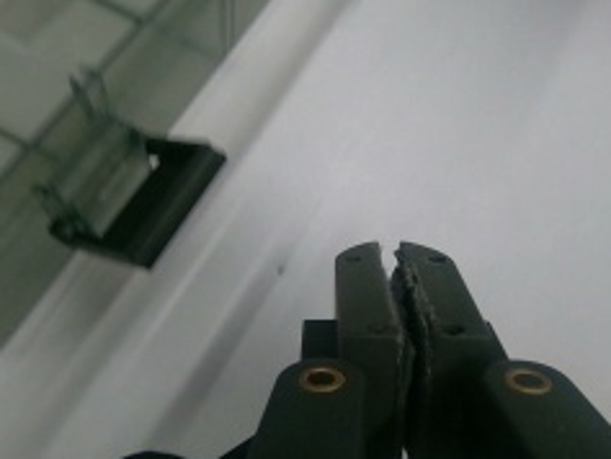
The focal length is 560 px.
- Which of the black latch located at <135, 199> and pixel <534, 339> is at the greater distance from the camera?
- Pixel <534, 339>.
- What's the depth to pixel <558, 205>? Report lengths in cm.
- 15.7 cm.
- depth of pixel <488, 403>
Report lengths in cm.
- 6.7 cm.
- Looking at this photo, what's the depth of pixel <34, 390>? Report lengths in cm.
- 12.2 cm.
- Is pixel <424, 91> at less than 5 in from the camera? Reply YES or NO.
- NO.
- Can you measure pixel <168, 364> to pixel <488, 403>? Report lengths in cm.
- 8.1 cm.
